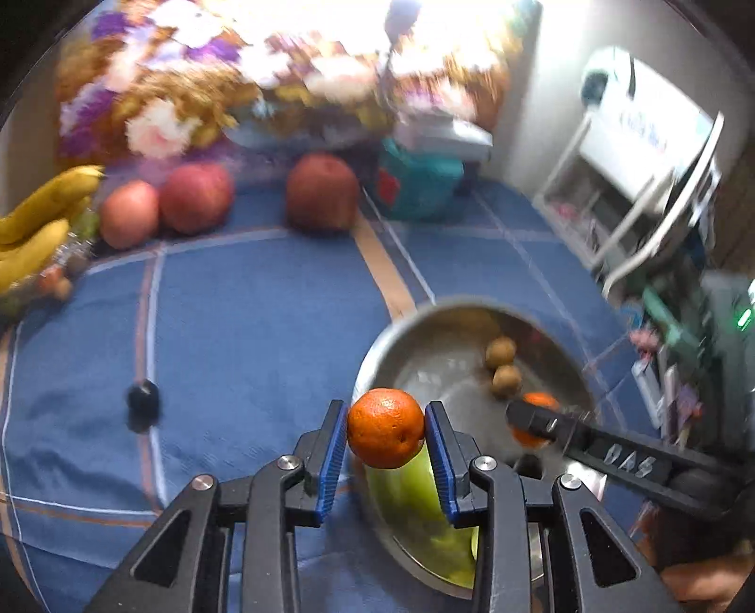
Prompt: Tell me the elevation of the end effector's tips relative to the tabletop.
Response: 0.061 m.

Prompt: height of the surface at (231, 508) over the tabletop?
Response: 0.102 m.

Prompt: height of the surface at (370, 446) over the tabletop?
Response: 0.071 m.

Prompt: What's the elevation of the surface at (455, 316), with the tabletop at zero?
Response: 0.023 m.

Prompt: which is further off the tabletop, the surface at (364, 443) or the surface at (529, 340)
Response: The surface at (364, 443).

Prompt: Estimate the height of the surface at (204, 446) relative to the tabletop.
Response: 0.000 m.

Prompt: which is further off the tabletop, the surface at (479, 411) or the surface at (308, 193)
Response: The surface at (308, 193).

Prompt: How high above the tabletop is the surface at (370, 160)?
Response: 0.036 m.

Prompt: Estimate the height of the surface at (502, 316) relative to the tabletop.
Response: 0.026 m.

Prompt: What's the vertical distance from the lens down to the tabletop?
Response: 0.185 m.

